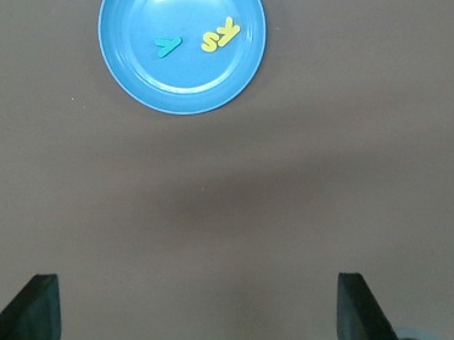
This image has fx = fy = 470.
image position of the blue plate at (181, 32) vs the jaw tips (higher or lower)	higher
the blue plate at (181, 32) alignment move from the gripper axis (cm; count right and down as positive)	[-4.9, -11.4]
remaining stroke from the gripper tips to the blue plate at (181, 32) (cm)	41.8
